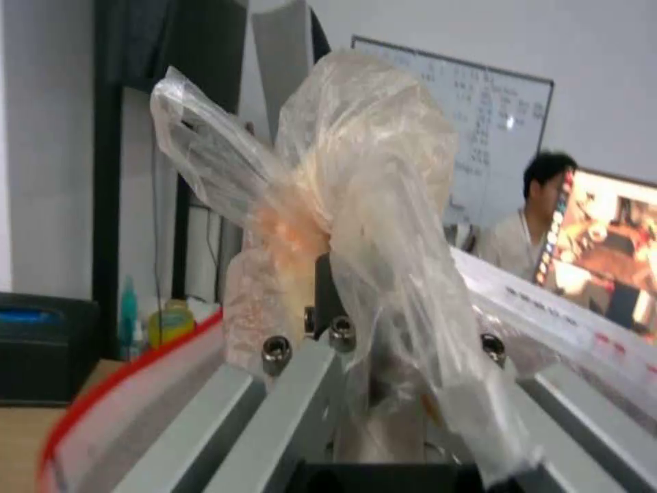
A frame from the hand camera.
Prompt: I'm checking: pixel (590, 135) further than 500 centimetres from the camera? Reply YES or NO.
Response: NO

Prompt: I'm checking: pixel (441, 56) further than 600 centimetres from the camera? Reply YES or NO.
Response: NO

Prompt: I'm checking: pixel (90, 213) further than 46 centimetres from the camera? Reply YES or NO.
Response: YES

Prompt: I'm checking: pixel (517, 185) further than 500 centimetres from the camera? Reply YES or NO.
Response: NO

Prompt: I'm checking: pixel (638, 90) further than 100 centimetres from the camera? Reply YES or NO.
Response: YES

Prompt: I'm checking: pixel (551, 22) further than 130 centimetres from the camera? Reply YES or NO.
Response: YES

